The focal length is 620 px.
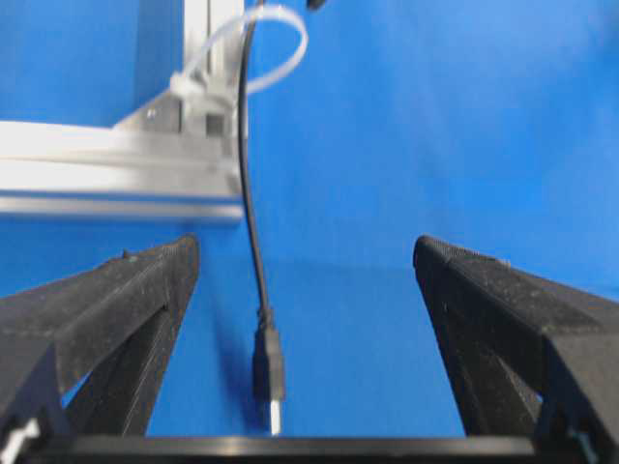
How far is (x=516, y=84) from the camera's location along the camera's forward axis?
14.24 inches

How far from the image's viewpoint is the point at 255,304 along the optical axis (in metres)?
0.265

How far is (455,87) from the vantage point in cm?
34.9

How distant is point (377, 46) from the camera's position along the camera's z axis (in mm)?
349

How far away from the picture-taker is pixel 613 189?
342mm

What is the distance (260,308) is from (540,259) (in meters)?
0.149

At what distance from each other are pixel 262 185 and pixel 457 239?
0.327ft

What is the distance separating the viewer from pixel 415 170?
31.6cm

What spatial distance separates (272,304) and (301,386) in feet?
0.121

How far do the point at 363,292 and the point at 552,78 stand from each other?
7.72 inches

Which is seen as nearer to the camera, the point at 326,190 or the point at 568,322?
the point at 568,322

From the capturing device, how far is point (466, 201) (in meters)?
0.315

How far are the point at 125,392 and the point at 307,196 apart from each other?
0.187 metres

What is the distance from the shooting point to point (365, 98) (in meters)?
0.330

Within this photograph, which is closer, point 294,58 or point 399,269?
point 294,58

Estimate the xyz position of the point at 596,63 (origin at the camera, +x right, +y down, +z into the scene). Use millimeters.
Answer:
(188, -104, 387)

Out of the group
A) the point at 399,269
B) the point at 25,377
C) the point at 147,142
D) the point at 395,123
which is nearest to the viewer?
the point at 25,377

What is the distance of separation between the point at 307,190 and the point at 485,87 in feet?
0.441

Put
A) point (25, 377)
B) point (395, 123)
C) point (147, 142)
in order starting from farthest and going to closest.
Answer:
point (395, 123) > point (147, 142) > point (25, 377)

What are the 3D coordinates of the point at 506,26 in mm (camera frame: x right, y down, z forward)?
(130, -126, 383)

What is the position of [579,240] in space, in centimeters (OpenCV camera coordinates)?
(14.7, 0.6, 32.1)

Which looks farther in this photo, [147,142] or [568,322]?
[147,142]

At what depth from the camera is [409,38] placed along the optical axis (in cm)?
35.8
